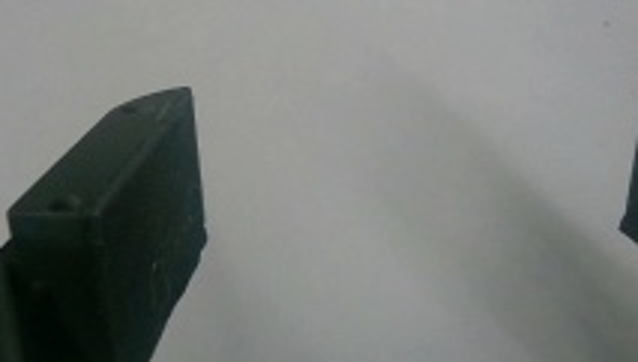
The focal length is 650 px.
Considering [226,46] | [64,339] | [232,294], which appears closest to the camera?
[64,339]

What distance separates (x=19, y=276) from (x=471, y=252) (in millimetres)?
88

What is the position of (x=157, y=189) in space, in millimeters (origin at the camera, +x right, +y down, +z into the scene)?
(-21, 1, 87)

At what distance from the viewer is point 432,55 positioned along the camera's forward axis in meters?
0.158

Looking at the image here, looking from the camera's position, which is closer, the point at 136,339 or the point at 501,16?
the point at 136,339

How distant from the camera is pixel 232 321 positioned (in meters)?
0.149

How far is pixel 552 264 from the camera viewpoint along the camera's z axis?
0.128 meters

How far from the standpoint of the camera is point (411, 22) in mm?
164

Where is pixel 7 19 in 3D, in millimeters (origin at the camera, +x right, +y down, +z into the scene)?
(-103, -54, 221)

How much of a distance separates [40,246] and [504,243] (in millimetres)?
91

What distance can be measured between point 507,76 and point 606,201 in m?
0.038

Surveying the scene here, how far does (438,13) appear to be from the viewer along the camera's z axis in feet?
0.530

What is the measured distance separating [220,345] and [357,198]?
0.045 metres

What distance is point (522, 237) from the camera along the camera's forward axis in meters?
0.132

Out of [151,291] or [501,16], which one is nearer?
[151,291]

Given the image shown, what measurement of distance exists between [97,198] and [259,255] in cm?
8.2

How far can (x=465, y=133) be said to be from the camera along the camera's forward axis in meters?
0.146

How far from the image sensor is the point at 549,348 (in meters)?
0.122

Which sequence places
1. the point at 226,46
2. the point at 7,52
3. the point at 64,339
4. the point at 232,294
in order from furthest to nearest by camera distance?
the point at 7,52 > the point at 226,46 > the point at 232,294 > the point at 64,339

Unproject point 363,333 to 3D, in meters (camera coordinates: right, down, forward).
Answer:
(0.010, 0.032, 0.137)

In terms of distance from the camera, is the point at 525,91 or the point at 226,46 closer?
the point at 525,91

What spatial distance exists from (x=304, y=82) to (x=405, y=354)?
0.074m

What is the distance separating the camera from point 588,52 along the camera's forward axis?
143 mm
